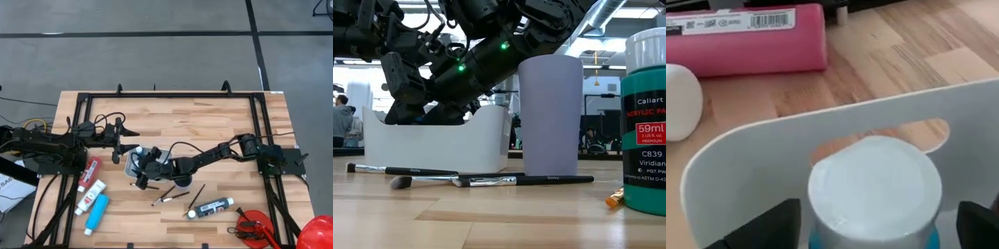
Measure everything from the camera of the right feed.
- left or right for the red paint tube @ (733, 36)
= left
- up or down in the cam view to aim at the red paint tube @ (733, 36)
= up
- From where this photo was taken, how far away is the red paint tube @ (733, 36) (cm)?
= 23.7
